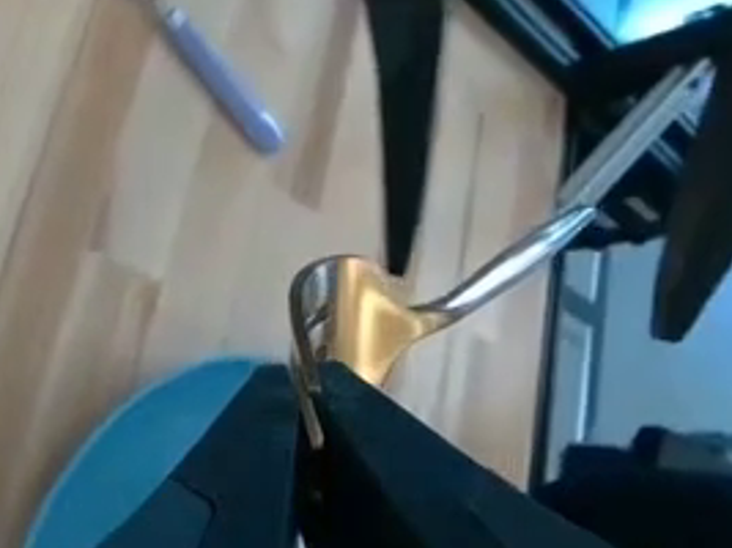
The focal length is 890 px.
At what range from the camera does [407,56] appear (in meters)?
0.180

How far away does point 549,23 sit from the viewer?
2.295 feet

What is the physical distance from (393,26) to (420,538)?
13.1cm

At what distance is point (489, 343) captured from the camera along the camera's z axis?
61.3 centimetres

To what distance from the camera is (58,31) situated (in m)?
0.387

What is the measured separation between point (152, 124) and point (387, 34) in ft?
0.876

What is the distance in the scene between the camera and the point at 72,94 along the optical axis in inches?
15.30

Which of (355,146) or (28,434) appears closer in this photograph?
(28,434)

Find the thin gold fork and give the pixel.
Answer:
(508, 256)

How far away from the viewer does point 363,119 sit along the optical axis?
54.5cm

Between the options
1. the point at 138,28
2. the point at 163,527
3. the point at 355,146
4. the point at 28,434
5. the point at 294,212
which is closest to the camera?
the point at 163,527

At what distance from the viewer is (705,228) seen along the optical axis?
0.602 ft

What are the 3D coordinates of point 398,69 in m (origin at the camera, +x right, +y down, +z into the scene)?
(0.006, -0.041, 0.182)

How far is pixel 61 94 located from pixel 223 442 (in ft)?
1.119

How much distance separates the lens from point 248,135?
46.7cm

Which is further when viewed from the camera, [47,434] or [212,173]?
[212,173]

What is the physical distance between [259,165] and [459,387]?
20.4 centimetres

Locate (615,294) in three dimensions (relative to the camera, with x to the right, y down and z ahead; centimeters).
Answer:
(60.5, 4.9, 234.9)
